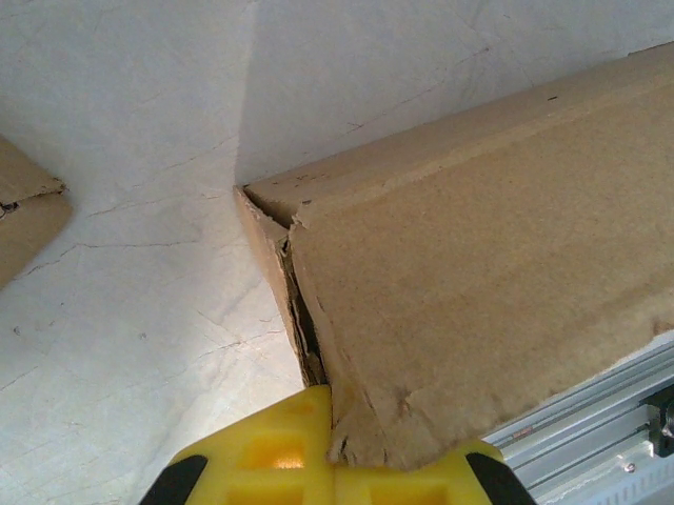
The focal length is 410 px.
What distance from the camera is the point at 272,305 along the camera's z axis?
0.827 feet

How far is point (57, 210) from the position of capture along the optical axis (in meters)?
0.19

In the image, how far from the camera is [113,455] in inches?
9.61

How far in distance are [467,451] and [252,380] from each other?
0.21 m

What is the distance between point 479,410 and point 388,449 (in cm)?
1.8

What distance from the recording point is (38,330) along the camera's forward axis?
216 millimetres

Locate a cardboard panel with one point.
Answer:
(474, 264)

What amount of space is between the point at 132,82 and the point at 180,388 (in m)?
0.17

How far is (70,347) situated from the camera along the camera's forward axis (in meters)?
0.22

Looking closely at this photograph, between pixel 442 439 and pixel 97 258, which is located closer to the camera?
pixel 442 439

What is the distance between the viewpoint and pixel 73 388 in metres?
0.23

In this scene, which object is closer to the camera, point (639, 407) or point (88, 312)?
point (88, 312)

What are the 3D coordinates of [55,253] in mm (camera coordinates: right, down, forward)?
(-142, 0, 210)

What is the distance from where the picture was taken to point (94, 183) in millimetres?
208

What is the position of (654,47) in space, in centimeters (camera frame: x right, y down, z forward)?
(22.3, -14.2, 28.3)

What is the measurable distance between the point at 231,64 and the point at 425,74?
114mm

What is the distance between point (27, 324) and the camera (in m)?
0.21

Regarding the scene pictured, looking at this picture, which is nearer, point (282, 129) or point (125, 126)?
point (125, 126)
